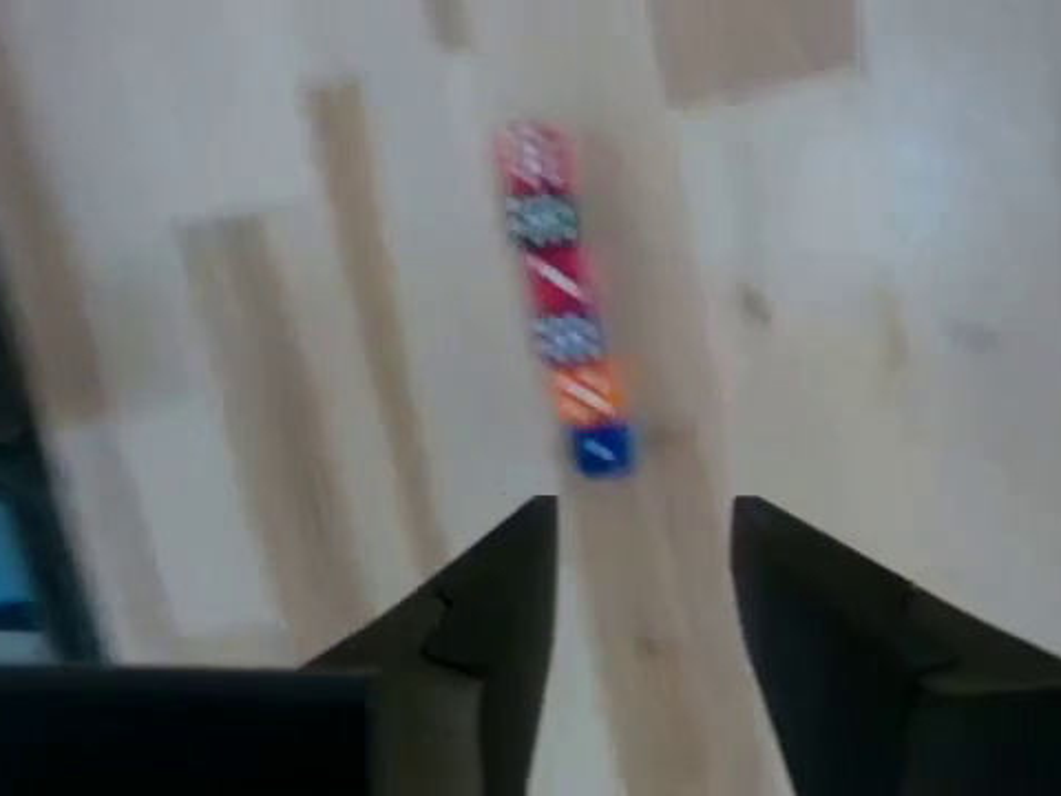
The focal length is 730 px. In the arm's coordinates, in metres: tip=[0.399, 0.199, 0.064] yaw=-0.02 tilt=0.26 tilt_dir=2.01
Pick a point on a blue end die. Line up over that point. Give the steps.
Blue end die: pixel (604, 445)
Spot straight below the gripper: (660, 440)
Error right in the picture ≈ -0.013 m
Error up in the picture ≈ 0.001 m
Picture right, in the arm's axes = (cos(yaw), sin(yaw)) = (cos(-0.02), sin(-0.02)) = (1.000, -0.020)
Picture up, in the arm's axes = (-sin(yaw), cos(yaw)) = (0.020, 1.000)
Move = error right × picture right + error up × picture up = -0.013 × (1.000, -0.020) + 0.001 × (0.020, 1.000) = (-0.013, 0.001) m
New position = tip + move = (0.399, 0.199) + (-0.013, 0.001) = (0.386, 0.200) m
Length of the move = √((-0.013)² + 0.001²) = 0.013 m
Lined up already (within 0.02 m)? 0.013 < 0.02, so yes
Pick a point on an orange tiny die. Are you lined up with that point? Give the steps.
Orange tiny die: pixel (589, 399)
Spot straight below the gripper: (660, 440)
Error right in the picture ≈ -0.017 m
Error up in the picture ≈ 0.012 m
Picture right, in the arm's axes = (cos(yaw), sin(yaw)) = (cos(-0.02), sin(-0.02)) = (1.000, -0.020)
Picture up, in the arm's axes = (-sin(yaw), cos(yaw)) = (0.020, 1.000)
Move = error right × picture right + error up × picture up = -0.017 × (1.000, -0.020) + 0.012 × (0.020, 1.000) = (-0.017, 0.012) m
New position = tip + move = (0.399, 0.199) + (-0.017, 0.012) = (0.382, 0.211) m
Length of the move = √((-0.017)² + 0.012²) = 0.021 m
Lined up (within 0.02 m)? 0.021 ≥ 0.02, so no
